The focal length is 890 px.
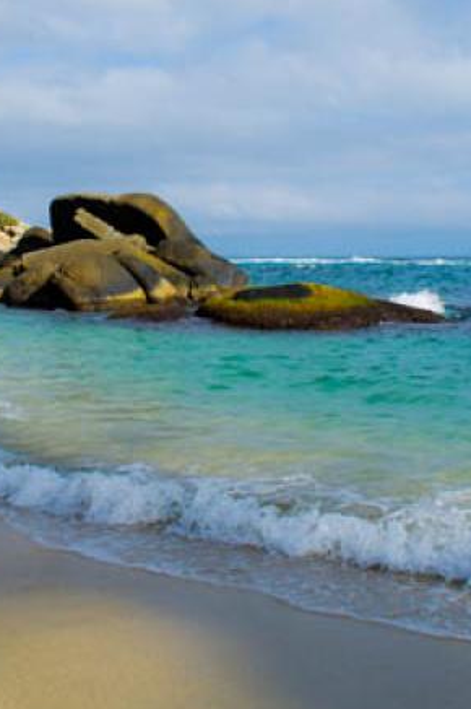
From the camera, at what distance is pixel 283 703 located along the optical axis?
342 centimetres

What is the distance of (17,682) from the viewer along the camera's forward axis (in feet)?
11.5

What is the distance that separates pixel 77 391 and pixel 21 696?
318 inches

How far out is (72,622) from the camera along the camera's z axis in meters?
4.17

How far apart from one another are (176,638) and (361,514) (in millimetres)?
2246

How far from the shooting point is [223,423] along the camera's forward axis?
30.1 feet

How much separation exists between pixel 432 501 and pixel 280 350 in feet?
29.8

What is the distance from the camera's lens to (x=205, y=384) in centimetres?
1175

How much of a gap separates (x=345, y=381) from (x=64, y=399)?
367 centimetres

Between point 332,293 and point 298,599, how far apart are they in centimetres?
1591

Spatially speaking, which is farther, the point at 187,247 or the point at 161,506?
the point at 187,247

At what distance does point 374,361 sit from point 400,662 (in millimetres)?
10027

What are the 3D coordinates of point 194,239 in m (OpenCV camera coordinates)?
(-1.43, -3.97, 30.62)

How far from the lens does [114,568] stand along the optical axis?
5.09 meters

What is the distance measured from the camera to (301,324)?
1866 centimetres

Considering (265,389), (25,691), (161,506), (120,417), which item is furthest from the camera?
(265,389)

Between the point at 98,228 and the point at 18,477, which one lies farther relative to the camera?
the point at 98,228

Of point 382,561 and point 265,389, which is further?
point 265,389

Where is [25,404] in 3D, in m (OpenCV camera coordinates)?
(-2.44, 0.56, 10.36)

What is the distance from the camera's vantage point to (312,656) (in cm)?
391

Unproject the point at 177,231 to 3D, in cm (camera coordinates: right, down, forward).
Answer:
(-206, -438, 3156)

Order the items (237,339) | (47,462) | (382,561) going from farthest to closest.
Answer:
(237,339) > (47,462) > (382,561)

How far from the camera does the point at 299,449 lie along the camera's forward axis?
7964 mm
